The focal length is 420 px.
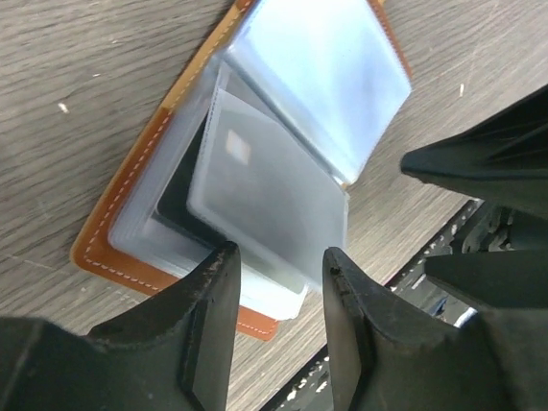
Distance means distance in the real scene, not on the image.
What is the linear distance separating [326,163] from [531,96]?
8.3 cm

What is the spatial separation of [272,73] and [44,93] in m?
0.073

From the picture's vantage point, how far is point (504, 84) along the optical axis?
0.321 meters

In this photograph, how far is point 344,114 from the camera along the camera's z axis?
7.06 inches

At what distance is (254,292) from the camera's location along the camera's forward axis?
15.5 centimetres

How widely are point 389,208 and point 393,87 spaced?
0.260ft

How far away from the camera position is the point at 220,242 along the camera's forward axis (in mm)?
139

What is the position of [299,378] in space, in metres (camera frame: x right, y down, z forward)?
(0.015, 0.098, 0.234)

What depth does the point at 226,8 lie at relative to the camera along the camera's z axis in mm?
145

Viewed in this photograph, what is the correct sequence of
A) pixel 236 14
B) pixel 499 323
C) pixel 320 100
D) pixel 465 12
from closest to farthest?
pixel 499 323, pixel 236 14, pixel 320 100, pixel 465 12

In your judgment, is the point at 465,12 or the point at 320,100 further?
the point at 465,12

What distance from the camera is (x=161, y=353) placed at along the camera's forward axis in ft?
0.184

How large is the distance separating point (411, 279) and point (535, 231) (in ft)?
0.462

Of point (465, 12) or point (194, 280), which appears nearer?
point (194, 280)

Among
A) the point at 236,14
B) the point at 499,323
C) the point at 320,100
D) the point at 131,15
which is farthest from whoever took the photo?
the point at 320,100

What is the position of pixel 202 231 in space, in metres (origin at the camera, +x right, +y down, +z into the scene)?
(-0.023, 0.008, 0.134)

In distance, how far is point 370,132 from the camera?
19.6 centimetres

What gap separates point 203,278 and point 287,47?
0.093 metres

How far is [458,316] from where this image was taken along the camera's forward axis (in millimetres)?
366

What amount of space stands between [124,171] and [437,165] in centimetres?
11.6

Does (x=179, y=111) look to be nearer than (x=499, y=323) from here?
No

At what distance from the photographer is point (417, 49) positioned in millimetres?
229

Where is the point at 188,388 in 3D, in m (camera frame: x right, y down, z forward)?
(-0.014, 0.031, 0.070)
